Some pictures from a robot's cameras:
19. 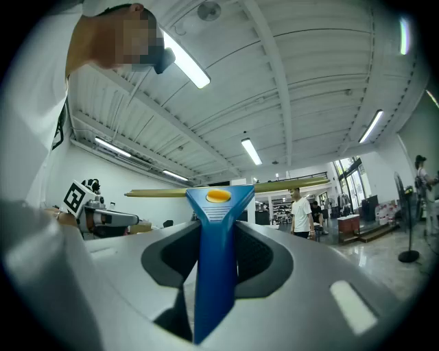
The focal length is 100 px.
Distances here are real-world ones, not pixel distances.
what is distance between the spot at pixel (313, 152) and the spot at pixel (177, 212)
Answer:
6.25 m.
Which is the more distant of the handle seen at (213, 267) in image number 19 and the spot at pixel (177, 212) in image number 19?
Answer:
The spot at pixel (177, 212) in image number 19.
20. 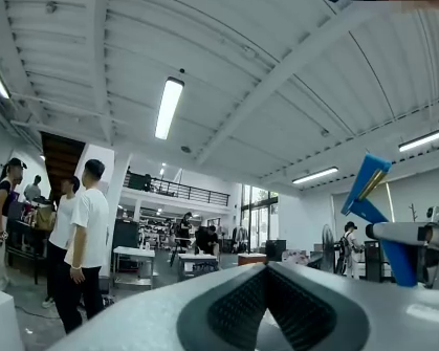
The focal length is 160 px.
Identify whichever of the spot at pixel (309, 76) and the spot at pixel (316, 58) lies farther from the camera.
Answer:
The spot at pixel (309, 76).
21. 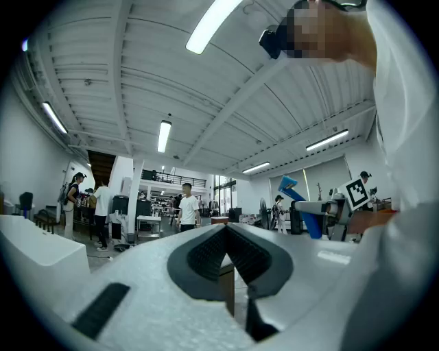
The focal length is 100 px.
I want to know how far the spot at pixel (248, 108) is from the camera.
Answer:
1.70 m.
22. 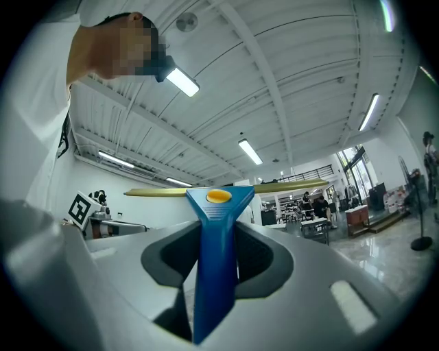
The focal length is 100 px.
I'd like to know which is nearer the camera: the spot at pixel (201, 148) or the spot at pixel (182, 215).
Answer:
The spot at pixel (201, 148).
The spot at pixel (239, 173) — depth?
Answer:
4.03 m.
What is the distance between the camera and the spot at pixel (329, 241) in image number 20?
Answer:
1.96 m.
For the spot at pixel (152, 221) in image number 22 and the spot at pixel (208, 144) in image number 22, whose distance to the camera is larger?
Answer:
The spot at pixel (152, 221) in image number 22.
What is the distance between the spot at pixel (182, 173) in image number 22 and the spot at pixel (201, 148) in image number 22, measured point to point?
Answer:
1.84 m.
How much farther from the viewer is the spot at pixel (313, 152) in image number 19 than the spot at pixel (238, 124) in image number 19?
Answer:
0.66 m.
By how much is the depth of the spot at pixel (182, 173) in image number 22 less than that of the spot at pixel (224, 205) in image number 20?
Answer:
1.42 m.
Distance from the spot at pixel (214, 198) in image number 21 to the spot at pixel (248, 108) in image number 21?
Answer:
4.64 m.
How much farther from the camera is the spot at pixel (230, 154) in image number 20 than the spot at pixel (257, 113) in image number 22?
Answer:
1.73 m.
